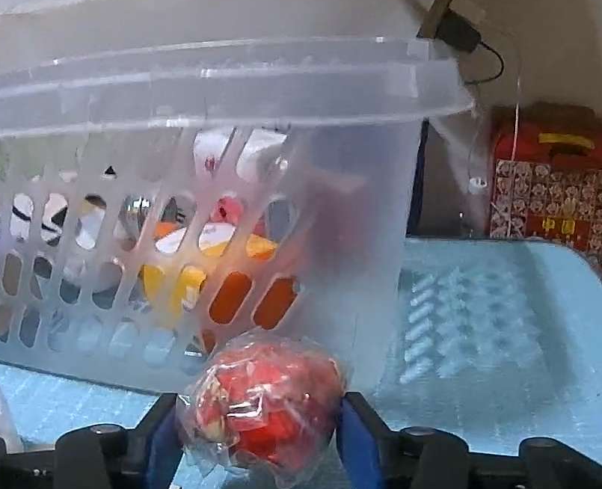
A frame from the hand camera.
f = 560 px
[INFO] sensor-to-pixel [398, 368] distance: 23.3 cm
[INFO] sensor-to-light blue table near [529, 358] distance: 23.4 cm
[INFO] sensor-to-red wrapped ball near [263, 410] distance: 12.3 cm
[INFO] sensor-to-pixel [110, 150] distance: 16.2 cm
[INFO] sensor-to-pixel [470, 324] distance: 26.1 cm
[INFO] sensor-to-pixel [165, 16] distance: 95.1 cm
